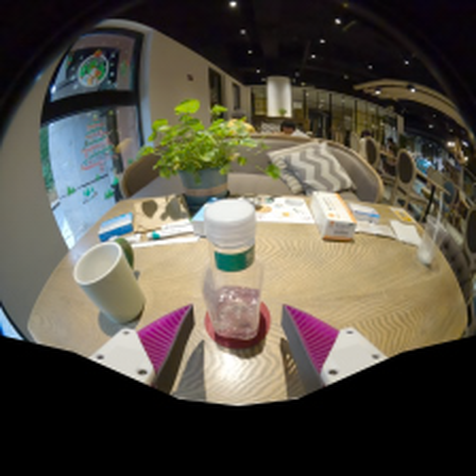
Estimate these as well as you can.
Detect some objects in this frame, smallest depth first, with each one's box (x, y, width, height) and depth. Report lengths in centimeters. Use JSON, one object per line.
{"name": "clear plastic bottle", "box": [204, 200, 60, 140], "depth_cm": 14.7}
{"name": "white mug", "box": [74, 242, 70, 81], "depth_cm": 19.1}
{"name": "red round coaster", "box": [204, 302, 66, 46], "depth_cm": 23.5}
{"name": "white orange box", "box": [310, 191, 47, 49], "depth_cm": 35.7}
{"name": "blue tissue pack", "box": [191, 198, 30, 38], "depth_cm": 37.6}
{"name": "potted green plant", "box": [138, 100, 128, 108], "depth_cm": 39.0}
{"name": "white paper sheet", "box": [355, 221, 42, 17], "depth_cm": 39.8}
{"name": "blue tissue pack", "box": [98, 212, 36, 30], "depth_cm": 40.6}
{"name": "brown paper bag", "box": [134, 196, 55, 38], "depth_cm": 43.8}
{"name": "white paper sheet", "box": [255, 198, 59, 25], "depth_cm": 48.7}
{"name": "gray chevron pillow", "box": [268, 142, 89, 51], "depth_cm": 109.0}
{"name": "beige sofa", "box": [121, 134, 261, 68], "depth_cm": 120.6}
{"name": "white pendant lamp", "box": [266, 76, 27, 41], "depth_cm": 354.4}

